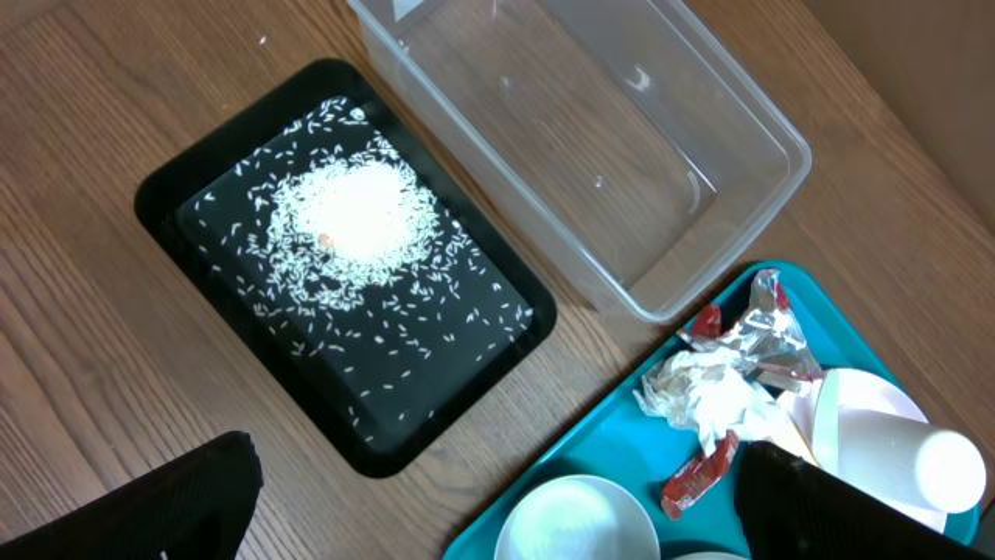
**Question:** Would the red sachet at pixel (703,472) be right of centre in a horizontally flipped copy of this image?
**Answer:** no

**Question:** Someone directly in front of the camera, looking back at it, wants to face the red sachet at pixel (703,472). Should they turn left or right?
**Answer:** left

